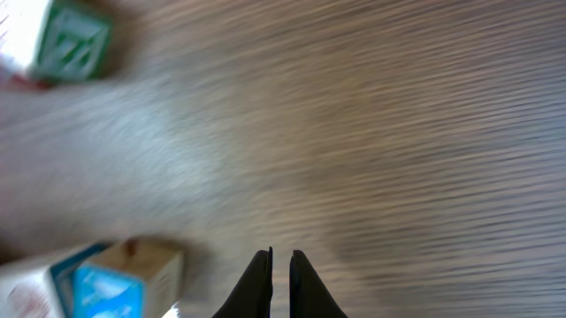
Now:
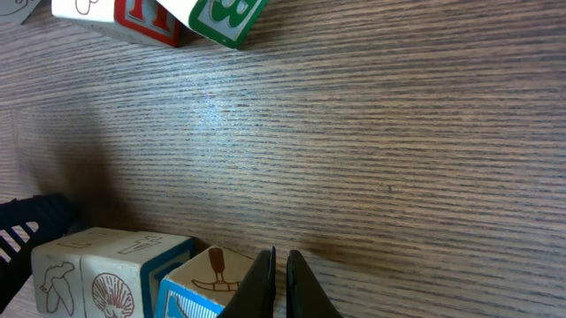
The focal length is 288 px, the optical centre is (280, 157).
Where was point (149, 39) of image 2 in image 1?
[9, 90]
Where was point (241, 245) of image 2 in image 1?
[133, 238]
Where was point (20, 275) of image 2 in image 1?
moved
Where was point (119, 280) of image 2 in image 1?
[20, 291]
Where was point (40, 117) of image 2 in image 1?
out of view
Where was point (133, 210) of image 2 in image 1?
[35, 239]
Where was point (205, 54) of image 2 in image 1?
[67, 94]
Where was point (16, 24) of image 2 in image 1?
out of view
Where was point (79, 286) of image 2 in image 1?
out of view
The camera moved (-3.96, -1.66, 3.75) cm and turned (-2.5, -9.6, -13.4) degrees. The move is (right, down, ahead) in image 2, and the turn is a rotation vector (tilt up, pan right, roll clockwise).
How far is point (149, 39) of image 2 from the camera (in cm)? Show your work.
In image 1: (9, 90)
Lens distortion: small
Corrected for the turn = (9, 90) rotated by (2.5, 9.6, 13.4) degrees = (106, 36)
Parallax in x = 106 − 149 = -43 px
Pixels from centre = 106 − 280 = -174 px
Depth = (focal length × move right − pixels from centre × move ahead) ÷ parallax = (288 × (-3.96) − (-174) × 3.75) ÷ (-43) = (-1140.48 − (-652.5)) ÷ (-43) = -487.98 ÷ (-43) = 11.3 cm
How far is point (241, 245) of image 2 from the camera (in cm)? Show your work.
In image 1: (133, 238)
Lens distortion: small
Corrected for the turn = (133, 238) rotated by (2.5, 9.6, 13.4) degrees = (178, 192)
Parallax in x = 178 − 241 = -63 px
Pixels from centre = 178 − 280 = -102 px
Depth = (focal length × move right − pixels from centre × move ahead) ÷ parallax = (288 × (-3.96) − (-102) × 3.75) ÷ (-63) = (-1140.48 − (-382.5)) ÷ (-63) = -757.98 ÷ (-63) = 12.0 cm
